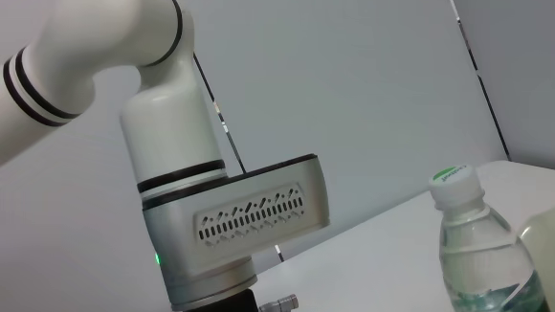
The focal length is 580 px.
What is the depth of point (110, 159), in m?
0.827
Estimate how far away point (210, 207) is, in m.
0.371
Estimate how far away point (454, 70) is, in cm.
92.9
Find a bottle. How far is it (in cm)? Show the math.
Pixel: (482, 270)
Edge pixels: (443, 279), (526, 248)
Span in the image = √((526 - 443)² + (279 - 248)²) = 89 px
True span ≈ 5.7 cm
Distance from the camera = focal length × true span / span in the image = 580 × 5.7 / 89 = 37.1 cm
